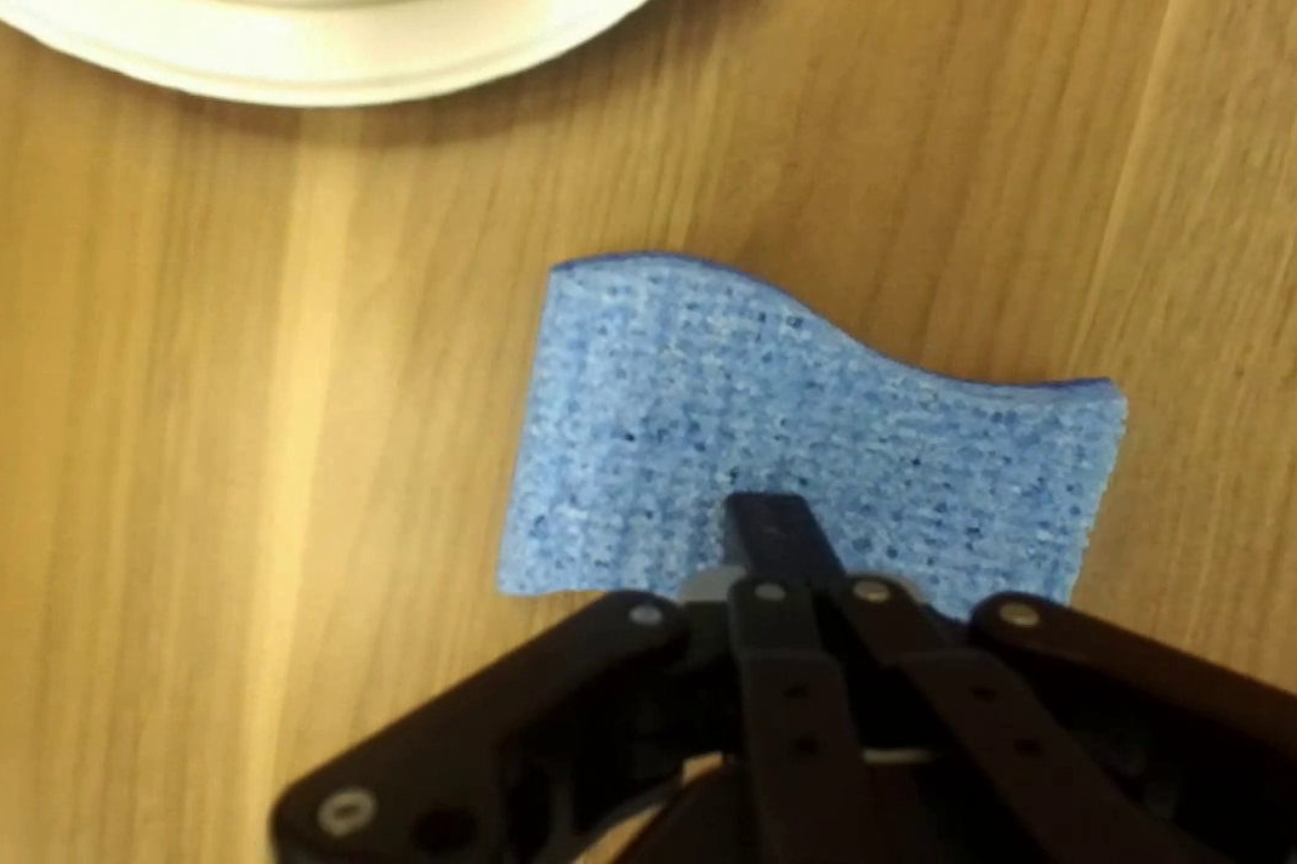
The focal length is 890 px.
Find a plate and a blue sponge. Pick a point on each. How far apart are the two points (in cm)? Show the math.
Plate: pixel (403, 49), depth: about 15.8 cm
Blue sponge: pixel (705, 394), depth: about 17.6 cm
Gap across the image: about 8.2 cm
Depth gap = 17.6 - 15.8 = 1.8 cm
Total distance = sqrt(gap across the image^2 + depth gap^2) = sqrt(8.2^2 + 1.8^2) = 8.4 cm
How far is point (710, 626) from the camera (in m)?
0.128
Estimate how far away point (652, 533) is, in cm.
18.1
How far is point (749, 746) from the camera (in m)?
0.089
